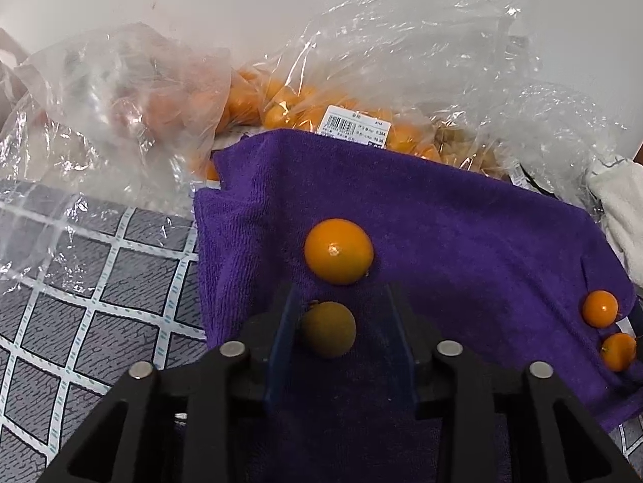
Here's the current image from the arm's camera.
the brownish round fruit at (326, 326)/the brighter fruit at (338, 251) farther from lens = The brighter fruit.
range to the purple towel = 21 centimeters.
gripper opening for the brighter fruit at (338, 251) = 3 centimeters.
